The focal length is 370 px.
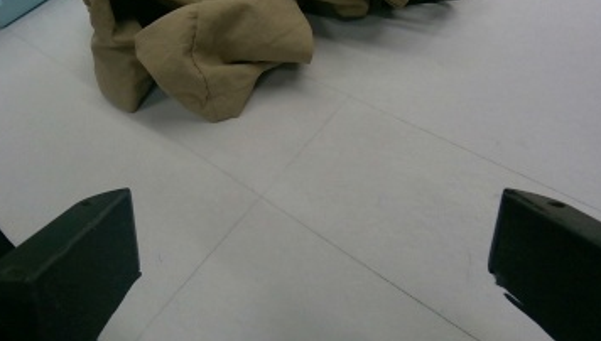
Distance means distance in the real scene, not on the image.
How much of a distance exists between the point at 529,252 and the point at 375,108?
170 mm

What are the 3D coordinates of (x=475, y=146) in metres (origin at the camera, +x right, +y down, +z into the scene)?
(0.102, -0.014, 0.221)

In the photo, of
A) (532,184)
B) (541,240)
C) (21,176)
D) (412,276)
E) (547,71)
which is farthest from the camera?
(547,71)

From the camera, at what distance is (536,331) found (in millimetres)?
165

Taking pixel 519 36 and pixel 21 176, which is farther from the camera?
pixel 519 36

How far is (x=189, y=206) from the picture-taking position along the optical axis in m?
0.210

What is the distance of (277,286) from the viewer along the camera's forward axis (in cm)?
18.2

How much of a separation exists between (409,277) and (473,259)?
3.3 centimetres

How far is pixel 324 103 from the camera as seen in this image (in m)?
0.247

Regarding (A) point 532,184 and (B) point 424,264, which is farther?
(A) point 532,184

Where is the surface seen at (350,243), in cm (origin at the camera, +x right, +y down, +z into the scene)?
(2.6, 3.8, 19.3)

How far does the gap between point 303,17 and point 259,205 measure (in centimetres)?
12.6

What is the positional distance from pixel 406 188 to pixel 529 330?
0.085 metres

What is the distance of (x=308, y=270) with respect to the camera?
0.186 meters

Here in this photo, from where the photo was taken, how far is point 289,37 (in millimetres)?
231

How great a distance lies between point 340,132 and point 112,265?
0.572ft

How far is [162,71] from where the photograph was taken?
215 millimetres

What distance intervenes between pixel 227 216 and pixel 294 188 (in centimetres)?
4.2

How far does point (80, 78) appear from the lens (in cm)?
27.8

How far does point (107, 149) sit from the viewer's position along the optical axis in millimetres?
237

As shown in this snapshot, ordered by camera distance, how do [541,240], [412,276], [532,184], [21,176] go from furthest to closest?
[21,176] → [532,184] → [412,276] → [541,240]

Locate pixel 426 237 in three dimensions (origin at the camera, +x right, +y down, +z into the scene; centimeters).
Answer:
(6.4, 3.4, 19.2)

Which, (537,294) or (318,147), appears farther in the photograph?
(318,147)
